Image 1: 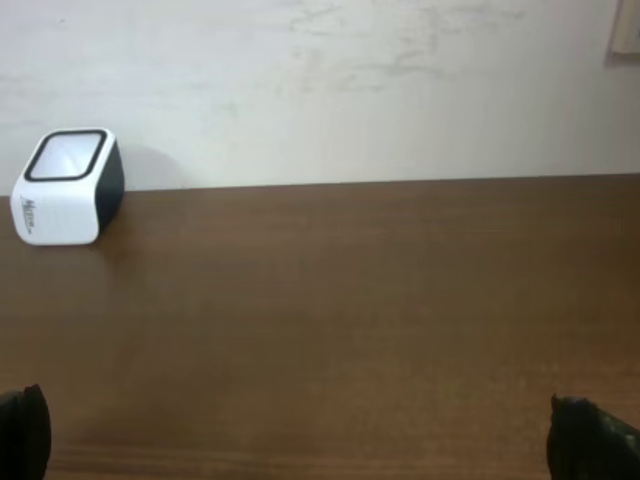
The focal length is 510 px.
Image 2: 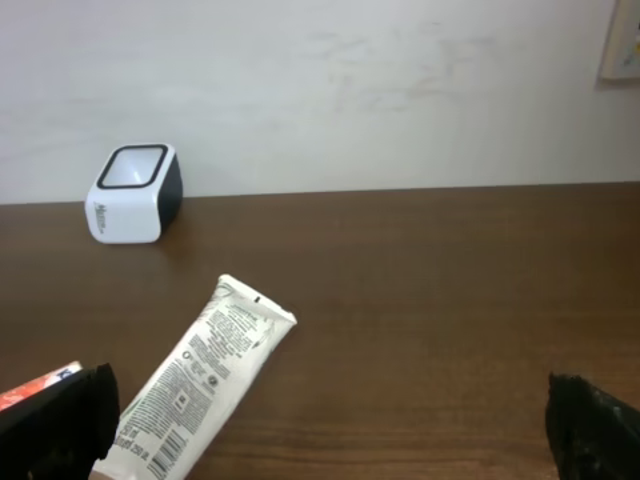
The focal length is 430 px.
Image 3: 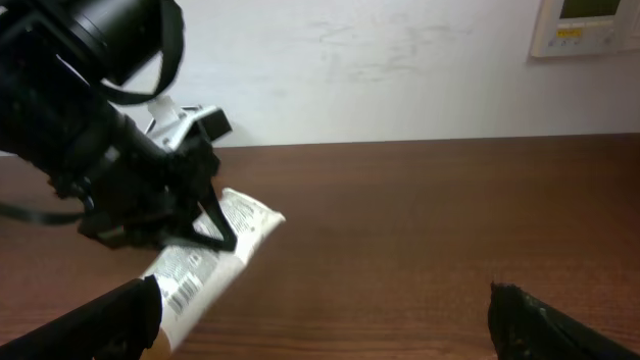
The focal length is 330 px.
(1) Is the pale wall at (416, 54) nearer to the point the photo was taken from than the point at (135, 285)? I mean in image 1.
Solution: no
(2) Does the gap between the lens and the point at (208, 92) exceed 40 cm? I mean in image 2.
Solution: yes
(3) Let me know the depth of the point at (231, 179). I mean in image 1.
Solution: The point at (231, 179) sits about 63.4 cm away.
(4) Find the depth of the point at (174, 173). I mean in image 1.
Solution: Close to 62.7 cm.
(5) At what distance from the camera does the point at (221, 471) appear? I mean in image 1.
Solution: 27.9 cm.
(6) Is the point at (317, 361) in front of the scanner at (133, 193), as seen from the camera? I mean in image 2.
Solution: yes
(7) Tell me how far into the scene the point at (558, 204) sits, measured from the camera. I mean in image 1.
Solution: Around 57.0 cm.
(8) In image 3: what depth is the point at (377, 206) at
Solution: It's 43.9 cm away.
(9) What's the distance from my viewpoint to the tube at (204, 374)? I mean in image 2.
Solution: The tube at (204, 374) sits about 28.5 cm away.
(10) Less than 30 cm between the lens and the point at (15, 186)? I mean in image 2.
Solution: no
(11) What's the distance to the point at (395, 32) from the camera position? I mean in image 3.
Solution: Looks like 53.9 cm.
